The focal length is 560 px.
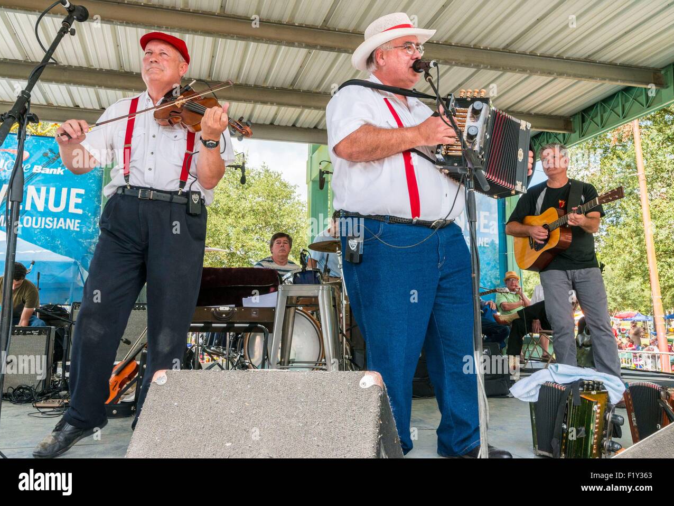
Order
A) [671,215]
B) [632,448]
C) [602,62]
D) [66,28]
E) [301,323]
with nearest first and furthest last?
1. [632,448]
2. [66,28]
3. [301,323]
4. [602,62]
5. [671,215]

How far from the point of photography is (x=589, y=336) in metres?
6.39

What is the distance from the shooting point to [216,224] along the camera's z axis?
22.5 metres

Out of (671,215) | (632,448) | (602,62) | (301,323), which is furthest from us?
(671,215)

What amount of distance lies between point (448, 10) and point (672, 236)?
1399 centimetres

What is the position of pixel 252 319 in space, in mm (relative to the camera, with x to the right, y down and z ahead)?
(-588, 462, 3854)

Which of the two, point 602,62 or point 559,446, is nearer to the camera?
point 559,446

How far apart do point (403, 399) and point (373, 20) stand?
5368mm

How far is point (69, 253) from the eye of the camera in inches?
354

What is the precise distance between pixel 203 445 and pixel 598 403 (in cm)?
199

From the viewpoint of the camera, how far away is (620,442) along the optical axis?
3131 mm

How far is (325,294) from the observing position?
12.5ft

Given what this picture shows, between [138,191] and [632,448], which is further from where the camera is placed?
[138,191]

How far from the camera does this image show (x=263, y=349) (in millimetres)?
4205

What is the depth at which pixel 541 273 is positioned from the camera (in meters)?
4.56

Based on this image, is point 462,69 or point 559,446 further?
point 462,69

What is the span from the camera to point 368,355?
2.43 metres

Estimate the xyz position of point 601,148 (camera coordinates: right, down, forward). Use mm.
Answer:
(8690, -3430, 18259)

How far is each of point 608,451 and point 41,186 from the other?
357 inches

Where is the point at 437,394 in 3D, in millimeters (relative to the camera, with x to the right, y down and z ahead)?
(462, 653, 2566)

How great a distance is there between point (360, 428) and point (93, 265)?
1.81 m

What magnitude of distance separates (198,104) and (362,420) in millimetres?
1985

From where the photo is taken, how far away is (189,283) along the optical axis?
2.62 meters
